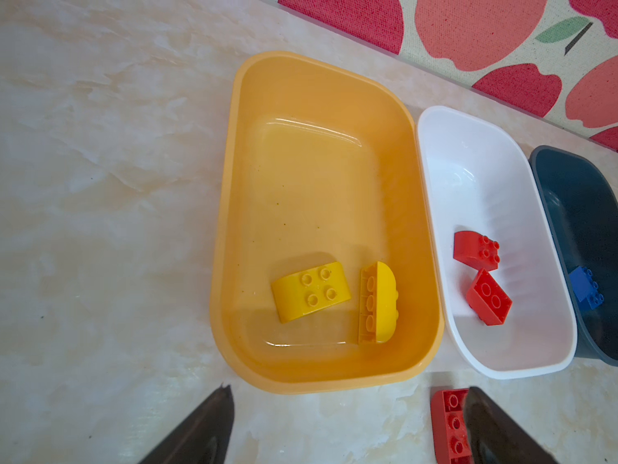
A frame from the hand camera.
1. Which is the more compact object in reality, the yellow bin at 322,200 or the red lego at 490,301?
A) the yellow bin
B) the red lego
B
2. Please say whether the yellow bin at 322,200 appears left or right of the white bin at 481,191 in the photo.
A) right
B) left
B
3. Tell me whether the red lego at 490,301 is left or right of the yellow bin at 322,200 in the image.
A) right
B) left
A
4. Which way, up or down in the image, would the red lego at 490,301 have to slide to end up at the yellow bin at 322,200?
A) up
B) down
A
